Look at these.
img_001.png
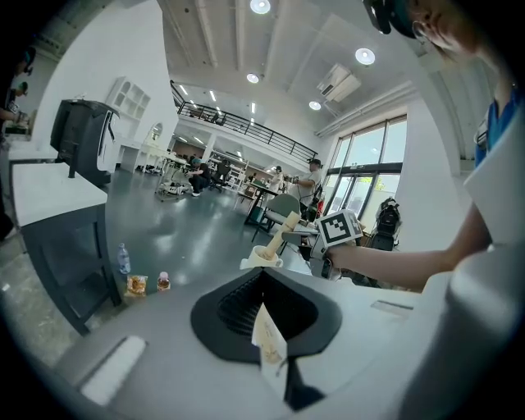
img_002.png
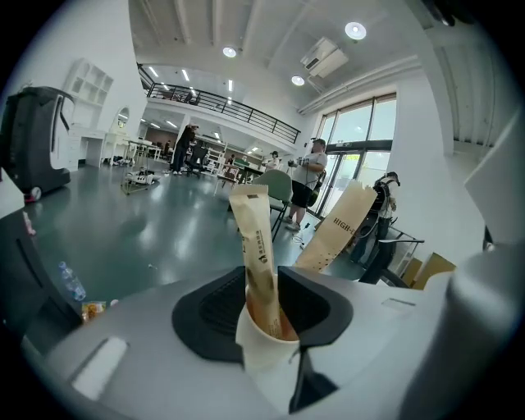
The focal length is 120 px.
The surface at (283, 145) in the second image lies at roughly 5.70m from the camera.
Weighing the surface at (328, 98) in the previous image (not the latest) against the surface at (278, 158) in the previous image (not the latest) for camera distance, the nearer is the surface at (328, 98) in the previous image (not the latest).
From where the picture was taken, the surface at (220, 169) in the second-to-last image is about 4.00m away.
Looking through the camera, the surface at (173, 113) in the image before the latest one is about 3.09m away.
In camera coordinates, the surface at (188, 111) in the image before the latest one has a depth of 5.03m.
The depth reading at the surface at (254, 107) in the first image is 6.07m.
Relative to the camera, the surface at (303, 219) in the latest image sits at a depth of 3.22m.
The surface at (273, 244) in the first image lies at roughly 0.36m from the camera.
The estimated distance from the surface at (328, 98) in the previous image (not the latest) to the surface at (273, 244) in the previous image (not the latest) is 6.04m.
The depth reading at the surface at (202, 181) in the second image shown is 3.50m.
